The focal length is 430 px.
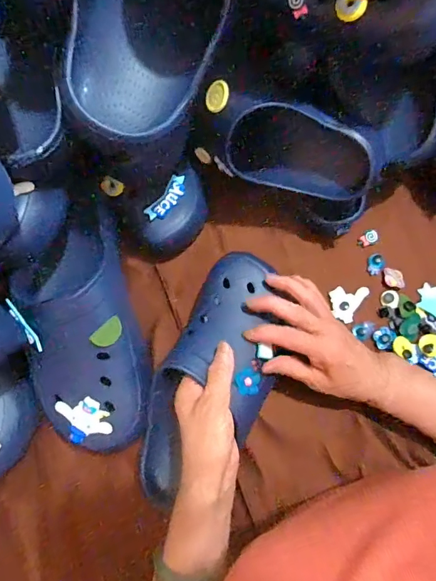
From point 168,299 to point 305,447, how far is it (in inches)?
8.72

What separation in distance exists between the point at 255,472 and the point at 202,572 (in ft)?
0.349

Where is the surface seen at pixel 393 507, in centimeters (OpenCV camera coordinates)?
(12.4, 15.2, 29.8)

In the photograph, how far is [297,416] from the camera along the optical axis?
460 mm

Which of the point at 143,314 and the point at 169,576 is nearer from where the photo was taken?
the point at 169,576

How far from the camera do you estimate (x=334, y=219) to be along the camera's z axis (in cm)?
49.9

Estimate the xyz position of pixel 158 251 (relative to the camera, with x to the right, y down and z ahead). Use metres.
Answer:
(-0.069, -0.046, 0.500)

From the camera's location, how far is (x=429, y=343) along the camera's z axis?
0.451 meters

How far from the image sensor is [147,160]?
47.5 cm

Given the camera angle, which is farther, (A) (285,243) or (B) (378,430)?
(A) (285,243)

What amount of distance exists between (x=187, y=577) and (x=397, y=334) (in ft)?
1.016

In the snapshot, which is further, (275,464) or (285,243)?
(285,243)

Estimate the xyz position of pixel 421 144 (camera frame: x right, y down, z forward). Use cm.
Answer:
(21.1, -15.2, 42.5)

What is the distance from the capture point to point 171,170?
1.589 feet

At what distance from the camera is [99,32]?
32.5 cm

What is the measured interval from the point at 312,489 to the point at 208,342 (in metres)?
0.190

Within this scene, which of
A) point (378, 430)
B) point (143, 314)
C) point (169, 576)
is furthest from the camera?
point (143, 314)

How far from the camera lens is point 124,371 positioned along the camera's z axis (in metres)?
0.424

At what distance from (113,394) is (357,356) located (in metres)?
0.237

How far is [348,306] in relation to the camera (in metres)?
0.478

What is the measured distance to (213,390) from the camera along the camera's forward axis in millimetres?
376

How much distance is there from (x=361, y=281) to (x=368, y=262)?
0.025 m

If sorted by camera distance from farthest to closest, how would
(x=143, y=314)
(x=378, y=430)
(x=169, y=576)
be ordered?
(x=143, y=314)
(x=378, y=430)
(x=169, y=576)
